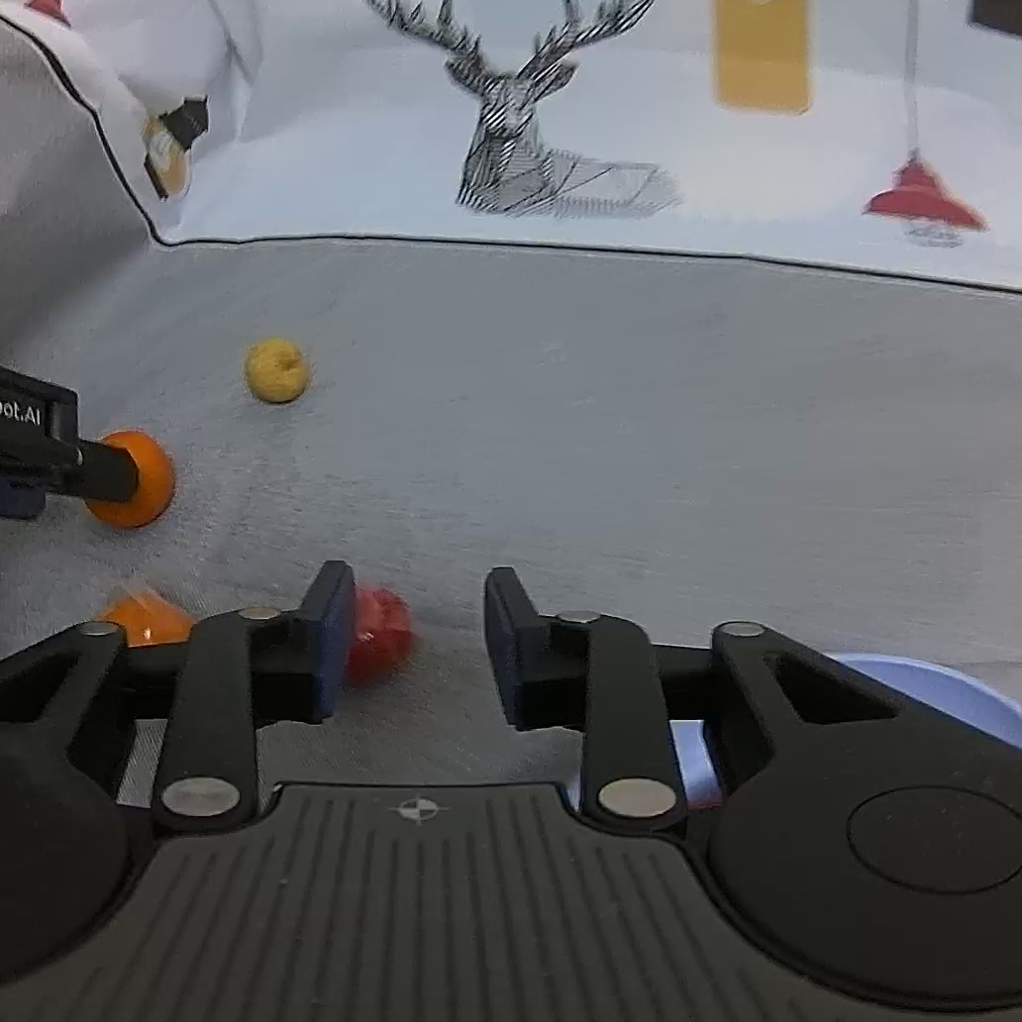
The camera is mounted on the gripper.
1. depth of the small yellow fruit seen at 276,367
About 311 mm.
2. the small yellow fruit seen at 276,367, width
About 28 mm.
